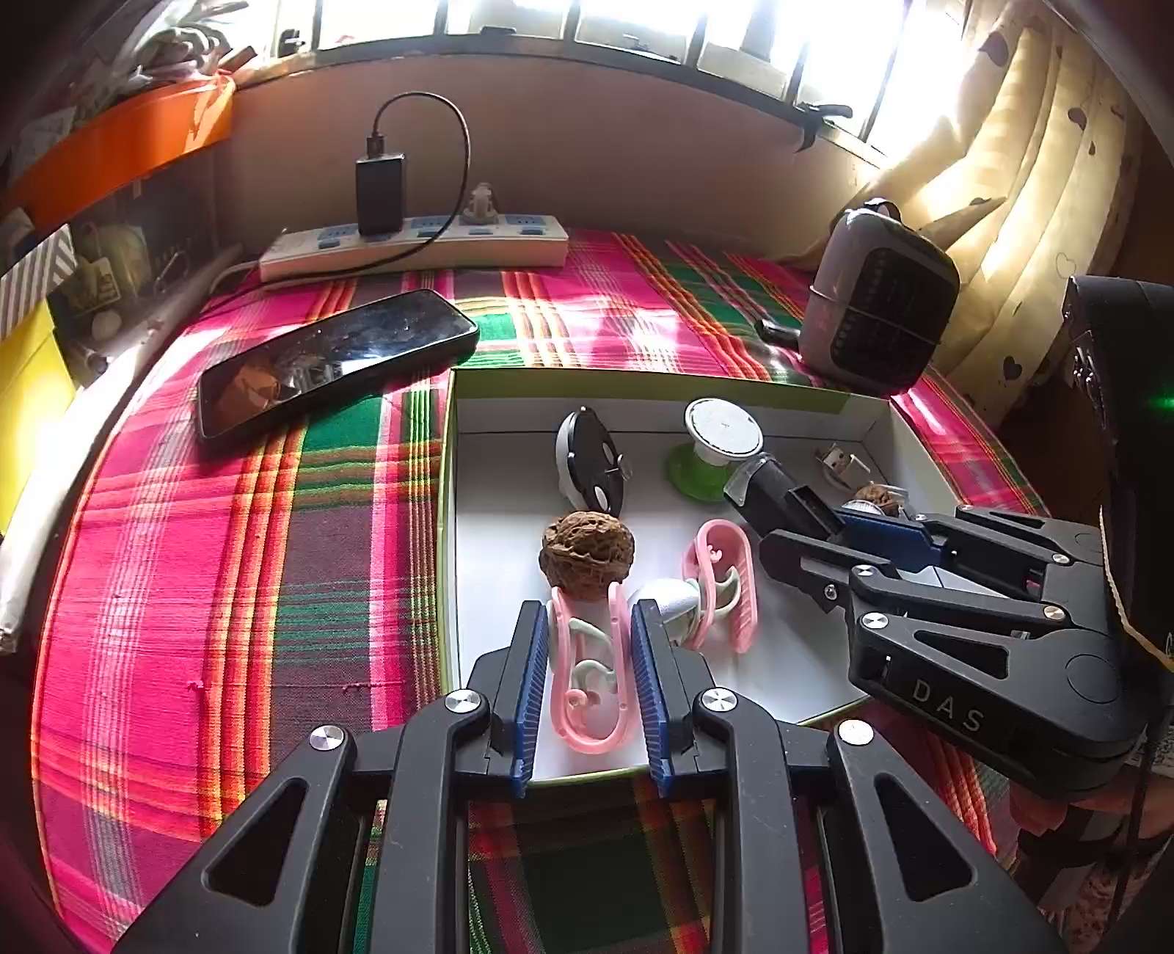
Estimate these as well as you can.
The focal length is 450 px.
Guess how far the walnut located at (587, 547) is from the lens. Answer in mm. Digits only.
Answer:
136
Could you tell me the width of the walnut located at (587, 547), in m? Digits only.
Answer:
0.030
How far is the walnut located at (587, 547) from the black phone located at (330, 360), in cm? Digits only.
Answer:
17.1
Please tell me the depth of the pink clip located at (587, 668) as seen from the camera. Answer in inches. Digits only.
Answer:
4.8
